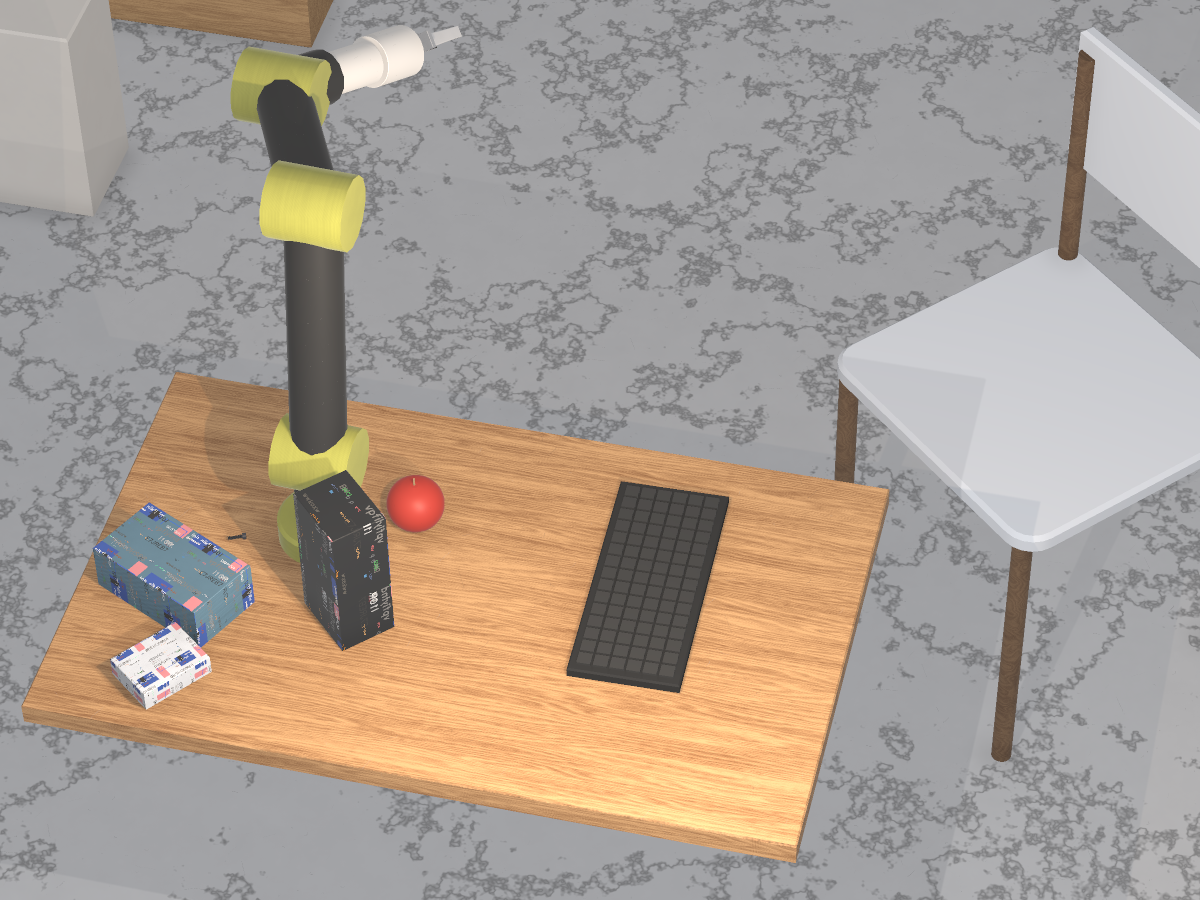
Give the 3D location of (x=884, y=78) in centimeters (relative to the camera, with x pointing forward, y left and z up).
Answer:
(612.7, -47.6, 62.2)

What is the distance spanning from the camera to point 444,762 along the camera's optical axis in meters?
4.044

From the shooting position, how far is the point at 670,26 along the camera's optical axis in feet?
20.439

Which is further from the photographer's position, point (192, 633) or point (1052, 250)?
point (1052, 250)

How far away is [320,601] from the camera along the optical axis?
4.155 meters

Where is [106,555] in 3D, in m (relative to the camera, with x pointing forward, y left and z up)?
(4.182, 0.564, -0.121)

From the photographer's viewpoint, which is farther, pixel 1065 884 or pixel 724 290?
pixel 724 290

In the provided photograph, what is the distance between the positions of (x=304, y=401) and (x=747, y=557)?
0.553 metres

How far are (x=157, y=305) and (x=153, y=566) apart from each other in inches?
64.67

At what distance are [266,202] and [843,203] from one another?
2.102 m

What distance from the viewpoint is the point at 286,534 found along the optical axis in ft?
13.915

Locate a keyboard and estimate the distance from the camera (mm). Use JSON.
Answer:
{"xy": [648, 587], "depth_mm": 4199}

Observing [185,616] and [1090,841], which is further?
[1090,841]

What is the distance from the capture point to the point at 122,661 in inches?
162.12

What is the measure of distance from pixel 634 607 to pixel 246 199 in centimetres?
194.8

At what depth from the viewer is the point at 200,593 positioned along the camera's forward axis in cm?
414.0

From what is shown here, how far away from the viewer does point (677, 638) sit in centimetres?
414.4

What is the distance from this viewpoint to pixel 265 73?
13.569 ft
